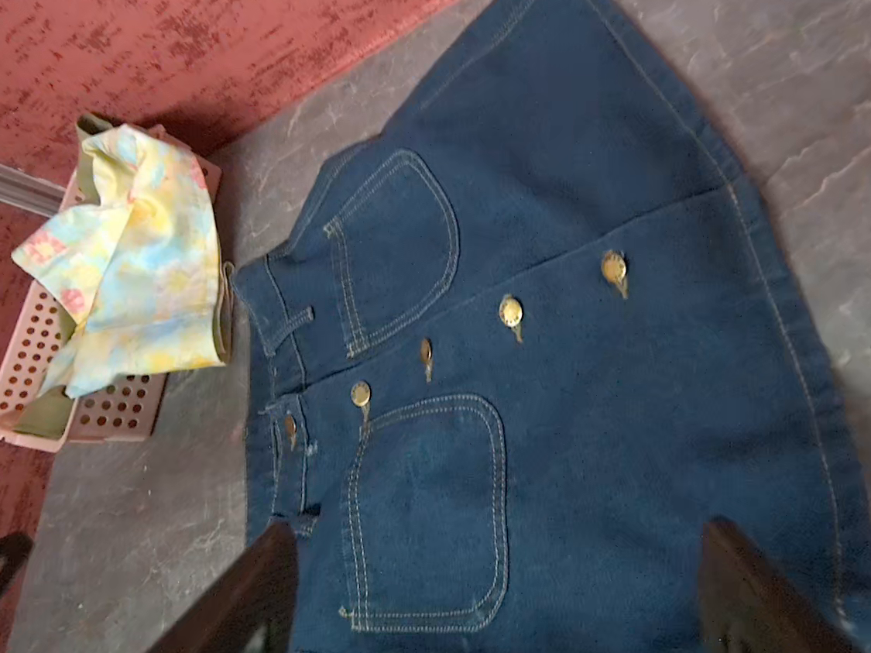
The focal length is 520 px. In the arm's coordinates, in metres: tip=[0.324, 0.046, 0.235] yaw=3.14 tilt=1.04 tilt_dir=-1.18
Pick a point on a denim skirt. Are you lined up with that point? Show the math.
Denim skirt: pixel (542, 379)
Spot straight below the gripper: (725, 534)
Offset right in the picture ≈ -0.092 m
Offset up in the picture ≈ 0.083 m
Picture right, in the arm's axes = (cos(yaw), sin(yaw)) = (cos(3.14), sin(3.14)) = (-1.000, 0.002)
Picture up, in the arm's axes = (-sin(yaw), cos(yaw)) = (-0.002, -1.000)
Move = offset right × picture right + offset up × picture up = -0.092 × (-1.000, 0.002) + 0.083 × (-0.002, -1.000) = (0.092, -0.083) m
Goal = tip + move = (0.324, 0.046) + (0.092, -0.083) = (0.416, -0.037) m
Distance to move = √(0.092² + (-0.083)²) = 0.124 m
Lined up (within 0.02 m)? 0.124 ≥ 0.02, so no
